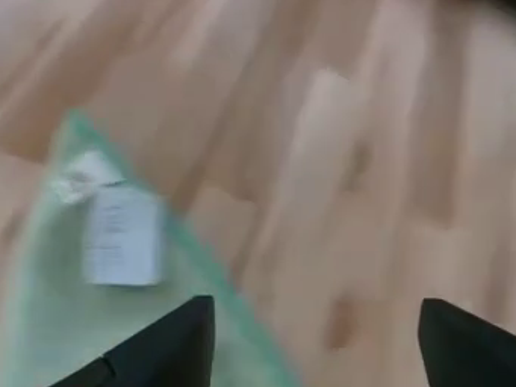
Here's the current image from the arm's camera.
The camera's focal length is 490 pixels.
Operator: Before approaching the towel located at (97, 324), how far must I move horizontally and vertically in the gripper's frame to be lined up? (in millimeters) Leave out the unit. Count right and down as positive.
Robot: -109, 77
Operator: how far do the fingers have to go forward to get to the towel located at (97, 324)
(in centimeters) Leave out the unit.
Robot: 13.2
